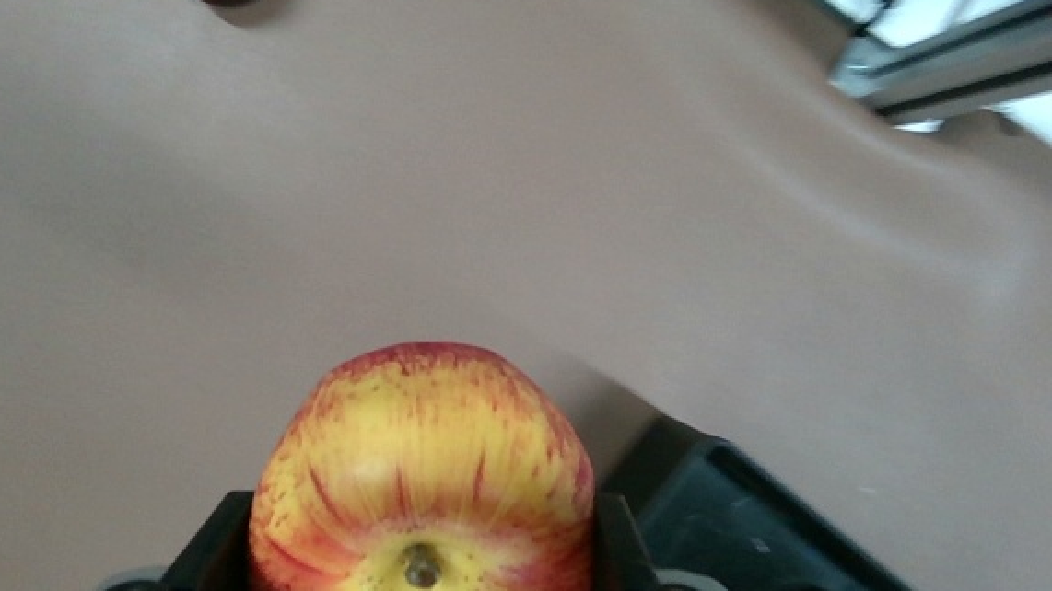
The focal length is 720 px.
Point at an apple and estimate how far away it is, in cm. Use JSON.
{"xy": [422, 514], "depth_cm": 12.7}
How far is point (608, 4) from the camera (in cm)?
48.7
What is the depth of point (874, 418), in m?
0.512
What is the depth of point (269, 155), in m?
0.483
